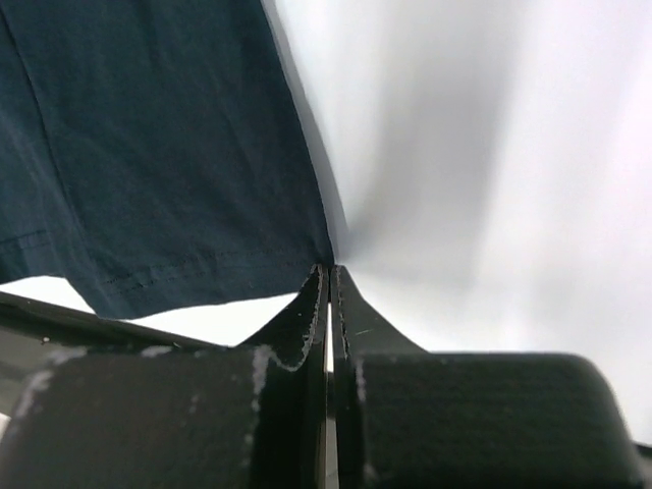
### Is the camera more than 30 centimetres away from the surface at (x=162, y=180)?
No.

### Estimate depth: the surface at (x=220, y=249).
18.9 centimetres.

### For my depth test, please say which of the surface at (x=549, y=163) and the surface at (x=424, y=286) is the farther object.
The surface at (x=424, y=286).

### Say whether the surface at (x=246, y=205) is located less than 40 centimetres from the camera that shot this.
Yes.

